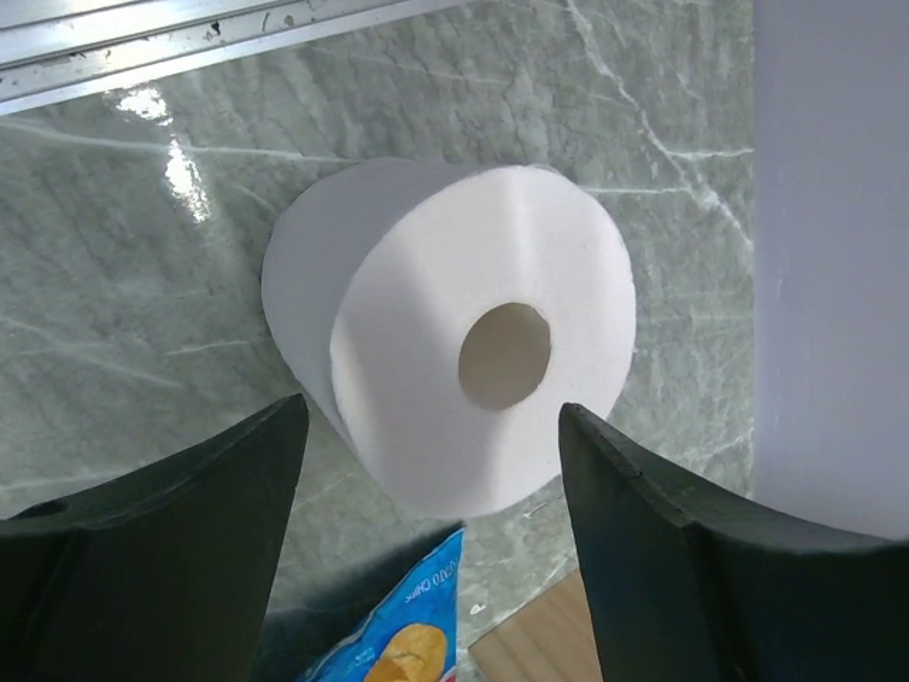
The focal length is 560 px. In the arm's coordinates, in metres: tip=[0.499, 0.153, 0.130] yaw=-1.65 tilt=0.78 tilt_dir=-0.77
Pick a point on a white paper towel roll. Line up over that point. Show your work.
White paper towel roll: at (469, 343)
Spot straight below the gripper: (412, 397)
Gap right in the image ≈ 0.023 m
Gap up in the image ≈ 0.011 m
Image right, in the arm's axes = (cos(yaw), sin(yaw)) = (cos(-1.65), sin(-1.65)) = (-0.079, -0.997)
Image up, in the arm's axes = (-sin(yaw), cos(yaw)) = (0.997, -0.079)
Move = gap right × image right + gap up × image up = 0.023 × (-0.079, -0.997) + 0.011 × (0.997, -0.079) = (0.009, -0.024) m
Goal = tip + move = (0.499, 0.153) + (0.009, -0.024) = (0.508, 0.129) m
Distance to move = √(0.009² + (-0.024)²) = 0.026 m
Lined up to begin with (within 0.02 m)? 0.026 ≥ 0.02, so no
